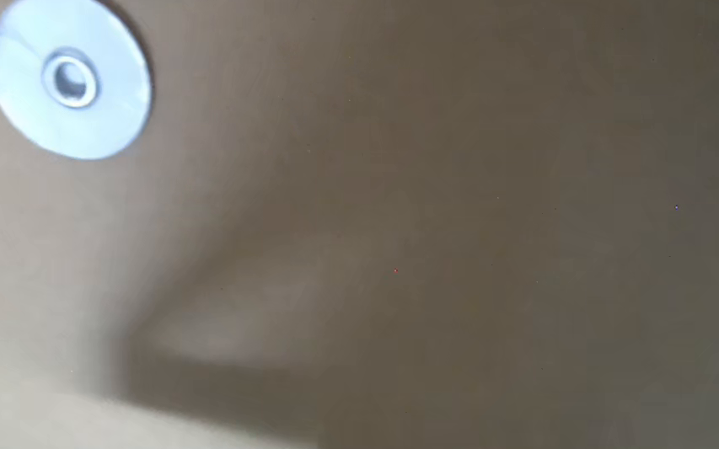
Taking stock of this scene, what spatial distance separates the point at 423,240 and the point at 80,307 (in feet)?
0.209

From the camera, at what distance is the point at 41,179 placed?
0.300 ft

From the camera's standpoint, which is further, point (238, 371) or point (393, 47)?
point (238, 371)

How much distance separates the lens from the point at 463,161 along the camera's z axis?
8.7 centimetres

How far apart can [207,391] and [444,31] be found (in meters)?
0.070

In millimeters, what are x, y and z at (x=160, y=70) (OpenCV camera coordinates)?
(-31, -23, 83)

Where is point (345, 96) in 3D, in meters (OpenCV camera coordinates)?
(-0.003, -0.017, 0.084)

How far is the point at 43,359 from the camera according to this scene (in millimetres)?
106

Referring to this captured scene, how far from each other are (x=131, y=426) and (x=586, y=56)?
97mm

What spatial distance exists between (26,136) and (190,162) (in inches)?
1.23

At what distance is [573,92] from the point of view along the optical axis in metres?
0.083

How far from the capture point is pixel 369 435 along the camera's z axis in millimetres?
104

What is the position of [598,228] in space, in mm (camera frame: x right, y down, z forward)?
(30, 0, 89)

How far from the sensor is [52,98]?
0.084 meters

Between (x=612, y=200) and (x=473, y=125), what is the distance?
0.019 metres

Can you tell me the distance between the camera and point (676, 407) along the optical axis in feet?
0.319

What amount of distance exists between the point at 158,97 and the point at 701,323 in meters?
0.080

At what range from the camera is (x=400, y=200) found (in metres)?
0.090

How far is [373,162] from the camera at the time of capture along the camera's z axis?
0.288 feet
